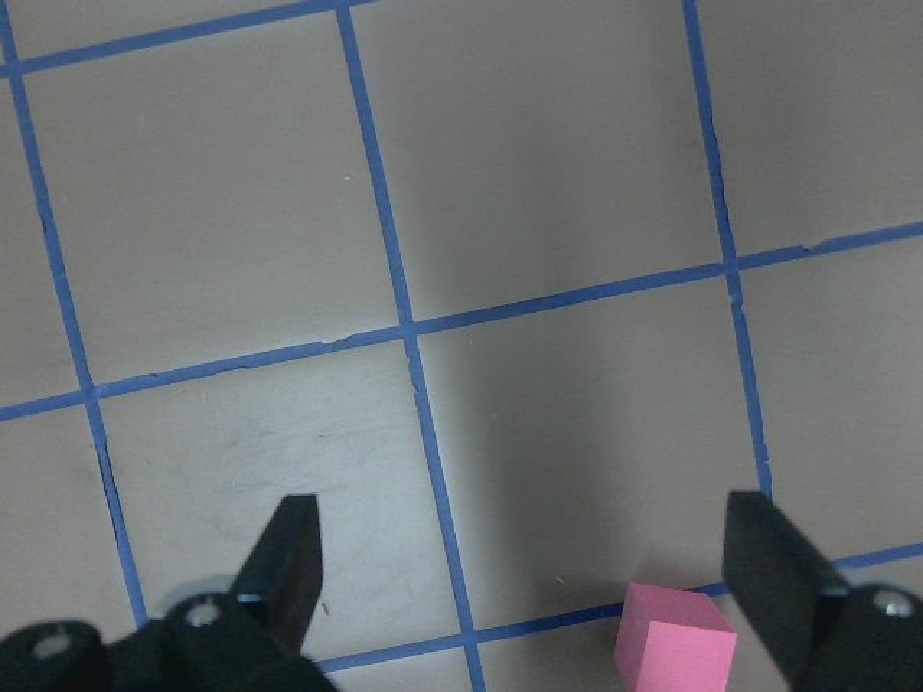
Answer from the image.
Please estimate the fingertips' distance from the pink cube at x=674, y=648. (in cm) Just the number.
35.4
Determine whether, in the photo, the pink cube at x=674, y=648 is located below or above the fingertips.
below
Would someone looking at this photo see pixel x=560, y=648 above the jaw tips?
no
